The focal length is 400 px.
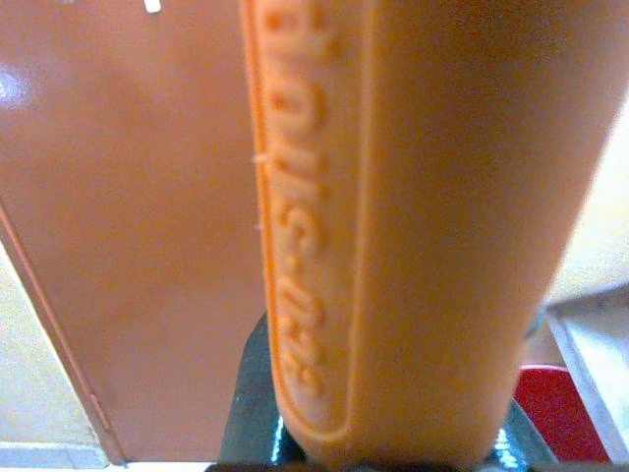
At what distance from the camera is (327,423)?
0.222ft

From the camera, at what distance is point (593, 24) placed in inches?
1.80

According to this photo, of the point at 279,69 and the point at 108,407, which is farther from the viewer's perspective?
the point at 108,407

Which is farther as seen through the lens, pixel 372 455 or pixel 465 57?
pixel 372 455

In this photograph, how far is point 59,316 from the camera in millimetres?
872

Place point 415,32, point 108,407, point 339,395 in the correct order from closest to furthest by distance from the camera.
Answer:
1. point 415,32
2. point 339,395
3. point 108,407

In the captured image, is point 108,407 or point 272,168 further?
point 108,407

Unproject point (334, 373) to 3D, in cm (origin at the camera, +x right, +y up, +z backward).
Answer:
(0.3, -2.2, -6.4)

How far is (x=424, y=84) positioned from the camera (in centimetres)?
4.7

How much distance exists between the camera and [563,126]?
0.164 ft

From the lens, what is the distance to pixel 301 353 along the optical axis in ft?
0.22

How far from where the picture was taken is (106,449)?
39.88 inches

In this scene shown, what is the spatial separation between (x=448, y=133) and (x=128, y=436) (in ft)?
3.91

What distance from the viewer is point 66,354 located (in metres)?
0.91

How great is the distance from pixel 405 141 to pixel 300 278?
1.04 inches

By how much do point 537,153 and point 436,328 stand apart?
27 mm

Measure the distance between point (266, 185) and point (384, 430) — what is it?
44mm

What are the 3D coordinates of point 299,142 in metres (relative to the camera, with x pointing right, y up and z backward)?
(-0.003, 0.013, -0.056)

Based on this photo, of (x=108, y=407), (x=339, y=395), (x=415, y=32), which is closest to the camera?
(x=415, y=32)

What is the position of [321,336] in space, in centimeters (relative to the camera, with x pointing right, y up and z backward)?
(0.1, -1.6, -6.4)

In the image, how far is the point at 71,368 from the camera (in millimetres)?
922

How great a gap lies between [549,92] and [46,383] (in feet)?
3.86

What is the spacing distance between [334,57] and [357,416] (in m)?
0.05
